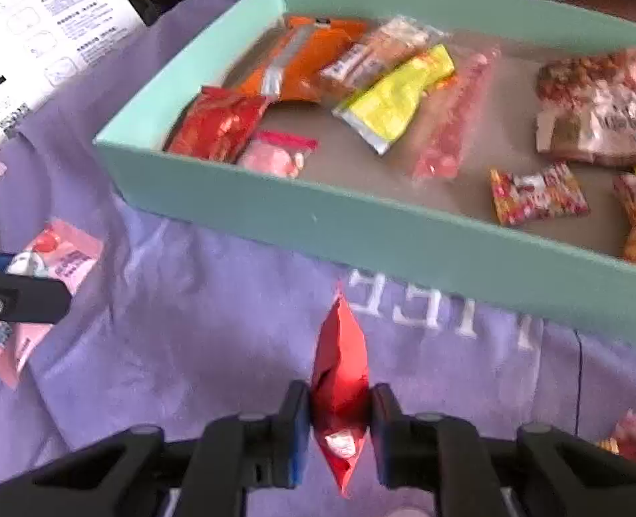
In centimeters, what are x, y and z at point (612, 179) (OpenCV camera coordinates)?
(18.1, -5.0, 26.4)

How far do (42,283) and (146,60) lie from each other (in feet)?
1.11

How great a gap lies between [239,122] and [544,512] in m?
0.30

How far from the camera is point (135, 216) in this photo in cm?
30.3

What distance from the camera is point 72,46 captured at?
523 mm

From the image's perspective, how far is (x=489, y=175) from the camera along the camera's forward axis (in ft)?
0.92

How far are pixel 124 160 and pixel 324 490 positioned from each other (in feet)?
0.68

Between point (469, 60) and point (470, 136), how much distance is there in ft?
0.23

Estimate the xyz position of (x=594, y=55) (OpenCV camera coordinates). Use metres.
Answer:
(0.209, -0.158, 0.312)

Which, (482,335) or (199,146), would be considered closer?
(482,335)

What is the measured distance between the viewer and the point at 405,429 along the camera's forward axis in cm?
9.7

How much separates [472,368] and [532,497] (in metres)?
0.15

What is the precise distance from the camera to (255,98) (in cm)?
33.4

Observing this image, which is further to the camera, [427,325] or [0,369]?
[427,325]

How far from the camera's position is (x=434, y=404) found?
0.21 metres

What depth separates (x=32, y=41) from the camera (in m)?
0.49

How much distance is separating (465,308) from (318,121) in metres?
0.17

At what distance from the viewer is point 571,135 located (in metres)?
0.27

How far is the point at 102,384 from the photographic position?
0.23 m

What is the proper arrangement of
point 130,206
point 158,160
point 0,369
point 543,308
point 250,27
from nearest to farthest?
point 0,369, point 543,308, point 158,160, point 130,206, point 250,27

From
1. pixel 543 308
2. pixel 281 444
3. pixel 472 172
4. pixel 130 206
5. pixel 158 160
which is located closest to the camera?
pixel 281 444

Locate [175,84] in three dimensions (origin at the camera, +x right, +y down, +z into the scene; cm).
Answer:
(-10.0, -12.2, 32.1)

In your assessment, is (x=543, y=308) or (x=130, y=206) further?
(x=130, y=206)
